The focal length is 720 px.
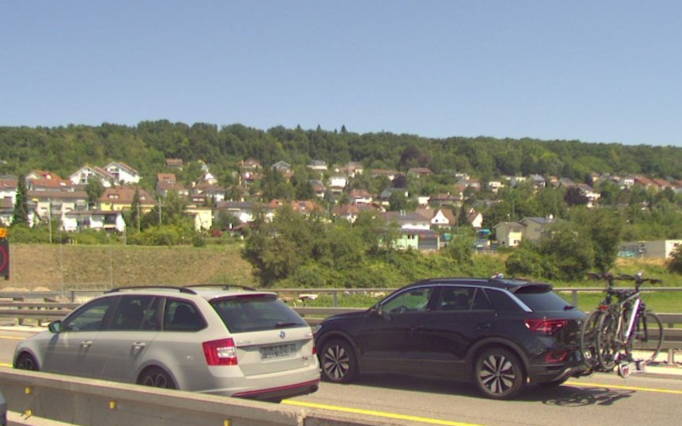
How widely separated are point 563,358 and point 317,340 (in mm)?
3243

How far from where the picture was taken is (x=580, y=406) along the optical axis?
337 inches

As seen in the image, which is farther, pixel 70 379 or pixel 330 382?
pixel 70 379

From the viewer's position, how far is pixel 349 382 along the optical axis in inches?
292

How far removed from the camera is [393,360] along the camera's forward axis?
9989mm

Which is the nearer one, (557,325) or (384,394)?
(557,325)

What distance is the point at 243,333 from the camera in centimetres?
676

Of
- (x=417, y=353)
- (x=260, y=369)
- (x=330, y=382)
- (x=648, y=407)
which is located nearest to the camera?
(x=260, y=369)

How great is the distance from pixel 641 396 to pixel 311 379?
4.77 m

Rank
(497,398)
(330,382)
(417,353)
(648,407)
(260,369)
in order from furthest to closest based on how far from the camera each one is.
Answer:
1. (417,353)
2. (497,398)
3. (648,407)
4. (330,382)
5. (260,369)

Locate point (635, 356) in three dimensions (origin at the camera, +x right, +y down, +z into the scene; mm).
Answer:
(3589, 1717, 8898)

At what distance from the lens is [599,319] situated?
28.0 feet

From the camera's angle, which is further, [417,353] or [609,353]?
[417,353]

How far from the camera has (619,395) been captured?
927cm

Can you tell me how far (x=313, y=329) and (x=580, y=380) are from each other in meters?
3.57

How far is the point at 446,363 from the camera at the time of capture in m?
9.49

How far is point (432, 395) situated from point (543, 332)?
1729 millimetres

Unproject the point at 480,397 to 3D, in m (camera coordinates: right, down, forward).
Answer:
(1.79, 2.31, 9.23)

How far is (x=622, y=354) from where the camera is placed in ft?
28.1

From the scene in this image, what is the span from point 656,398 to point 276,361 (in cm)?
520

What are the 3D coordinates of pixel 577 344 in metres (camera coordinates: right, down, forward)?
(2.75, 1.50, 8.47)

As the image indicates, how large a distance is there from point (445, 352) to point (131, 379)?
13.6ft

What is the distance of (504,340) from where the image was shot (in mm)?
9022
